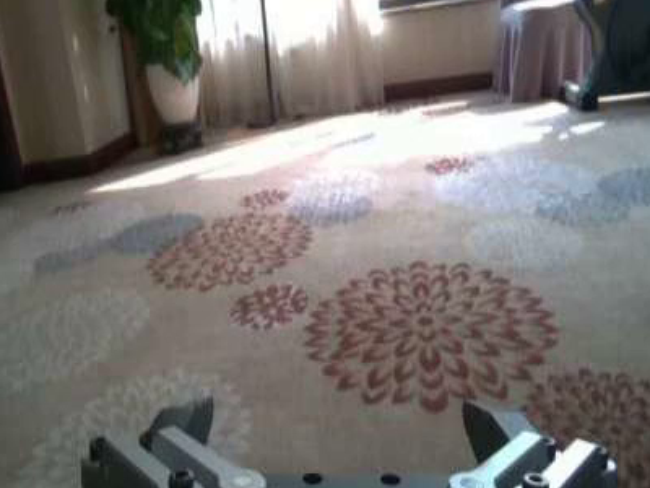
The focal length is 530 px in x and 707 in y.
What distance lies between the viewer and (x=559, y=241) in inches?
60.17

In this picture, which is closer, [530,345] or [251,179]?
[530,345]

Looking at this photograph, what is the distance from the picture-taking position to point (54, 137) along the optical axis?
3022mm

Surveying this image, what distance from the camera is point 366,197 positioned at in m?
2.054

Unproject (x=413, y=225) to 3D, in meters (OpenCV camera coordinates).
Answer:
(0.291, -0.048, 1.759)

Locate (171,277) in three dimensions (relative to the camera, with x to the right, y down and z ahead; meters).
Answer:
(-0.484, 0.077, 1.645)

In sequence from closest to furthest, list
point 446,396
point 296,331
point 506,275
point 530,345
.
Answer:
point 446,396 < point 530,345 < point 296,331 < point 506,275

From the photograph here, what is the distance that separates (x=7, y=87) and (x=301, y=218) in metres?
2.066

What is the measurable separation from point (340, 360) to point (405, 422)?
0.747 feet

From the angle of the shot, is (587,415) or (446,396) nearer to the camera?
(587,415)

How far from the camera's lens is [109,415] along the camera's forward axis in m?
1.091

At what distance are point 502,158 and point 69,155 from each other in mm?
2391

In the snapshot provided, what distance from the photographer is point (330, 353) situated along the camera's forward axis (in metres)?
1.188

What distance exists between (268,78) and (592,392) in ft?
9.760

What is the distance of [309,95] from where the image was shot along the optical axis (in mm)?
3727

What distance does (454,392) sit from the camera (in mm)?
1022

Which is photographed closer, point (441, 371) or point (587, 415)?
point (587, 415)

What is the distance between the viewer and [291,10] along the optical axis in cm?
361.4

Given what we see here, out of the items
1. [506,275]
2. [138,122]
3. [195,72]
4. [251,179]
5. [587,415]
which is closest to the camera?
[587,415]

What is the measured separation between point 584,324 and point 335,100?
2733 millimetres

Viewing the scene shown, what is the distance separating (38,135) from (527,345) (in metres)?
2.903

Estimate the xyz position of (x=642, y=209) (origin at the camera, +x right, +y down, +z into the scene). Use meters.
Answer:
(0.980, -0.082, 1.647)

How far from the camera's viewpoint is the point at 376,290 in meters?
1.410
